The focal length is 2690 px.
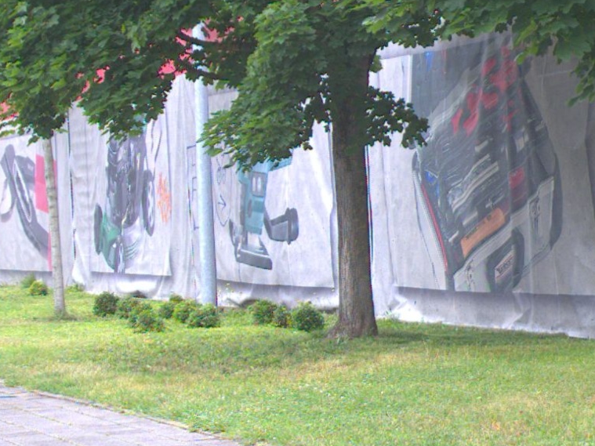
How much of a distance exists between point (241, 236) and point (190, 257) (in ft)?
10.3

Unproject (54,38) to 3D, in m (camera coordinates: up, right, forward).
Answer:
(1.63, -2.16, 24.11)

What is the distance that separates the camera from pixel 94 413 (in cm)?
2053

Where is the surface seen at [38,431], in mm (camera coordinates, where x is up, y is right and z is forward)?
(-1473, -1846, 19198)

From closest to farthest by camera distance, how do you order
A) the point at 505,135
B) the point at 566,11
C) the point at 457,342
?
the point at 566,11, the point at 457,342, the point at 505,135

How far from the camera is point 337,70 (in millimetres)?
21750

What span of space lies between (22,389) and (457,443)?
938 centimetres

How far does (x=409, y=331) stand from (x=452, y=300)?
3521 millimetres

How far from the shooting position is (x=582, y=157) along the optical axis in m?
25.1

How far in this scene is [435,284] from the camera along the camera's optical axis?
29545 millimetres

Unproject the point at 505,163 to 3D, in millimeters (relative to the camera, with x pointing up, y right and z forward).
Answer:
(603, 2099, 27143)

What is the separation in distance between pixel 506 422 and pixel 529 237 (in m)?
10.7

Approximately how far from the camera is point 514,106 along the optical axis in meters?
26.9

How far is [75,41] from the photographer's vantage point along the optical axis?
24.2 metres

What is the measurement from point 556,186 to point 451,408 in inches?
345

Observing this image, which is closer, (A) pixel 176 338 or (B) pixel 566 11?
(B) pixel 566 11

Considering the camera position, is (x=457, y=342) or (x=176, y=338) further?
(x=176, y=338)

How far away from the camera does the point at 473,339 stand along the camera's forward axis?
980 inches

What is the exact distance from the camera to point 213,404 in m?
19.5

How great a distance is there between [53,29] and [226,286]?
435 inches

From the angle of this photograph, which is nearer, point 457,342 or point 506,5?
point 506,5

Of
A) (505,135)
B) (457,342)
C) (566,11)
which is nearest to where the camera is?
(566,11)

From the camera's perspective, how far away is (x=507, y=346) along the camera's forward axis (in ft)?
77.5
